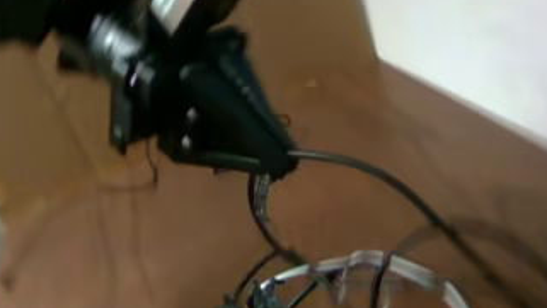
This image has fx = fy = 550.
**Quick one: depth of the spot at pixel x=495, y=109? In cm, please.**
Depth: 80.6 cm.

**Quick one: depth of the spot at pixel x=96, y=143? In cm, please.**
Depth: 104.9 cm.

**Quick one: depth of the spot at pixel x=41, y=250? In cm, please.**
Depth: 89.0 cm.

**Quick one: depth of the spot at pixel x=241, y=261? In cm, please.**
Depth: 71.2 cm.

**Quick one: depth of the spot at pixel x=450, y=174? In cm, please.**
Depth: 73.7 cm.

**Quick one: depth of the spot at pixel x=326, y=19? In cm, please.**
Depth: 107.9 cm.

